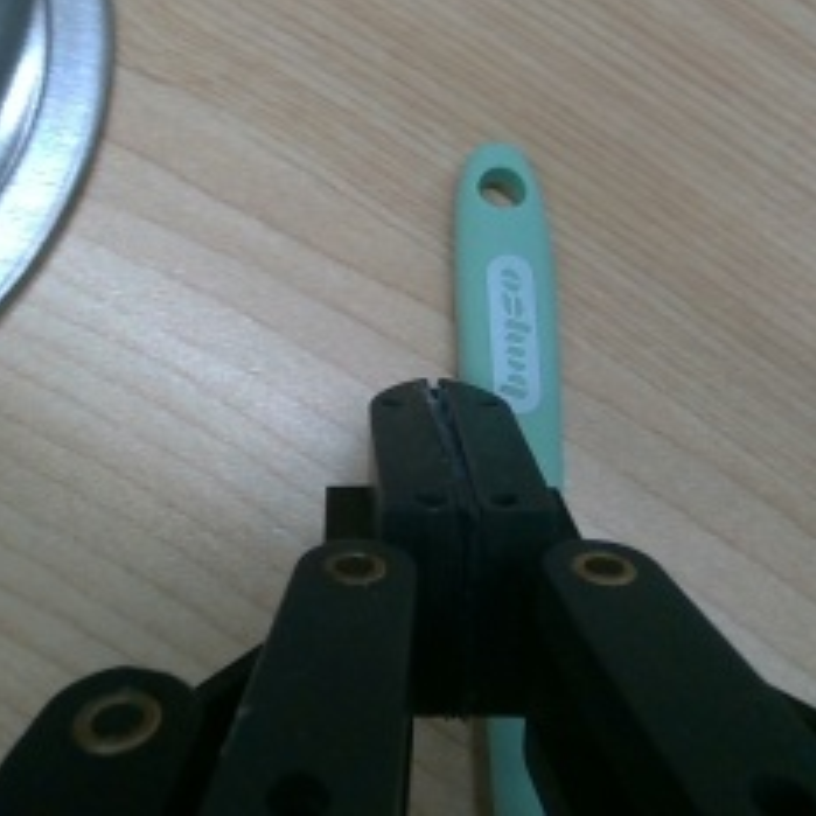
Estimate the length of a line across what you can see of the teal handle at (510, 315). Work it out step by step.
True span ≈ 1.5 cm
Endpoints: (456, 318), (554, 313)
Apparent span = √((554 - 456)² + (318 - 313)²) = 98 px
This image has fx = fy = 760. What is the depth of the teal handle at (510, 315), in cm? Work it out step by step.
Distance from the camera = focal length · true span / apparent span = 760 · 1.5 / 98 = 11.6 cm
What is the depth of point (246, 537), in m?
0.109
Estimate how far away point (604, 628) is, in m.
0.061
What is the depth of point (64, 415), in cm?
11.2
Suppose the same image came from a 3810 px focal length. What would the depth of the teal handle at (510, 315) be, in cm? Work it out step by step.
Distance from the camera = focal length · true span / apparent span = 3810 · 1.5 / 98 = 58.3 cm
